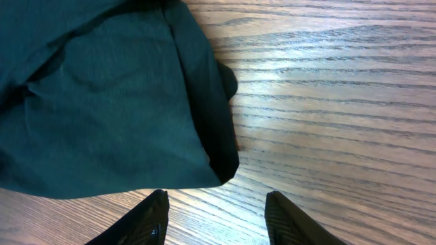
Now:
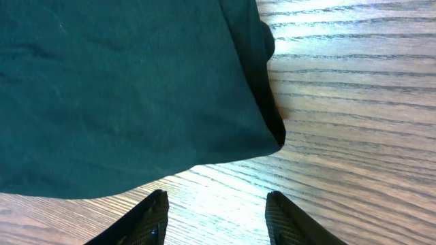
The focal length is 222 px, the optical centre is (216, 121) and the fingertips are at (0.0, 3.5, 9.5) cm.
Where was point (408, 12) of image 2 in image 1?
[403, 65]
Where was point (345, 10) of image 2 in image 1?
[346, 60]
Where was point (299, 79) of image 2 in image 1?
[304, 118]
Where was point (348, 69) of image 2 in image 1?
[350, 112]
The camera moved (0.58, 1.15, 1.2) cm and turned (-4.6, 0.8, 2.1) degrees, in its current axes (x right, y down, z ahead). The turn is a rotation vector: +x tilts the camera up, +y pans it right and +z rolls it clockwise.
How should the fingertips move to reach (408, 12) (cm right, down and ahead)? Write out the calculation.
Match in image 1: (403, 65)
Lens distortion: small
Corrected for the turn = (403, 65) rotated by (4.6, -0.8, -2.1) degrees = (400, 39)
Disparity in y = 39 - 12 = 27 px
Pixels from centre = 39 - 121 = -82 px
Depth = (focal length * move down - pixels from centre * move ahead) / disparity = (222 * 1.15 - (-82) * 1.2) / 27 = (255.3 - (-98.4)) / 27 = 353.7 / 27 = 13.1 cm
Right of the camera ≈ 11.5 cm
Down from the camera ≈ -6.5 cm
From the fingertips = (right, down, depth) - fingertips = (11.5, -6.5, 13.1) - (0.0, 3.5, 9.5) = (11.5, -10.0, 3.6) cm
Between the fingers? no
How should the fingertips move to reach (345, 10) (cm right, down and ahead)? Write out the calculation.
Match in image 1: (346, 60)
Lens distortion: small
Corrected for the turn = (346, 60) rotated by (4.6, -0.8, -2.1) degrees = (343, 36)
Disparity in y = 36 - 10 = 26 px
Pixels from centre = 36 - 121 = -85 px
Depth = (focal length * move down - pixels from centre * move ahead) / disparity = (222 * 1.15 - (-85) * 1.2) / 26 = (255.3 - (-102)) / 26 = 357.3 / 26 = 13.7 cm
Right of the camera ≈ 8.1 cm
Down from the camera ≈ -7.0 cm
From the fingertips = (right, down, depth) - fingertips = (8.1, -7.0, 13.7) - (0.0, 3.5, 9.5) = (8.1, -10.5, 4.2) cm
Between the fingers? no
